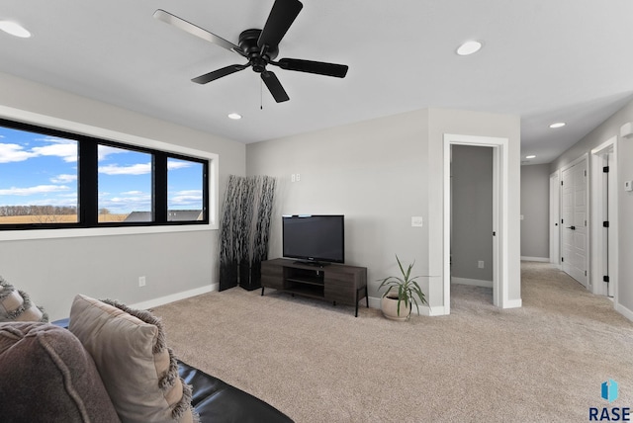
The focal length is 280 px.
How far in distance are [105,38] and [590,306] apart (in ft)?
18.6

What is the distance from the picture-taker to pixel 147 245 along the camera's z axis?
138 inches

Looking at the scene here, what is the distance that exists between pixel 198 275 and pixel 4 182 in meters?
2.24

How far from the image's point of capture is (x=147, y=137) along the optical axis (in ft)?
11.5

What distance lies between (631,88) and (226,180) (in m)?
4.96

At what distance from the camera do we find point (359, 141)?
12.3 feet

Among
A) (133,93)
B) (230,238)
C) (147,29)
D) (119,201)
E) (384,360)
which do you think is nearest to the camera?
(147,29)

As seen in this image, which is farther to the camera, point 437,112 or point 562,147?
point 562,147

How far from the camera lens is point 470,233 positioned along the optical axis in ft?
15.3

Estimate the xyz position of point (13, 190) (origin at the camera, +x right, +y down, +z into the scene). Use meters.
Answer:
(-2.89, -0.20, 2.66)

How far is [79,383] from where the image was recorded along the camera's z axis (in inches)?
22.3

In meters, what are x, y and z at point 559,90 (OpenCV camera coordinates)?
(2.42, -1.21, 2.78)

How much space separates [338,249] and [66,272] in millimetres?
2911

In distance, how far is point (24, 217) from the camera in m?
2.69

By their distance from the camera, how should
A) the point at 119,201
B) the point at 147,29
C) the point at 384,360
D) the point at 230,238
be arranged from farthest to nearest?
1. the point at 230,238
2. the point at 119,201
3. the point at 384,360
4. the point at 147,29

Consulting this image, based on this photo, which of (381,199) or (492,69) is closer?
(492,69)

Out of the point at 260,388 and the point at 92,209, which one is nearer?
the point at 260,388

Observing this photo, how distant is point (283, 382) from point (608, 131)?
189 inches

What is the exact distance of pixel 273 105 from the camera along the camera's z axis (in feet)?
10.4

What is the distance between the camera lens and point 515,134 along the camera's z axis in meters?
3.44

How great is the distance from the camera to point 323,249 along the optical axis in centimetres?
364

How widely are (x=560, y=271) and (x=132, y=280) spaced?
7.41 meters

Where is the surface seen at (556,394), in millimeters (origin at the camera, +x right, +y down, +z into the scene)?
(1562, 1195, 1816)
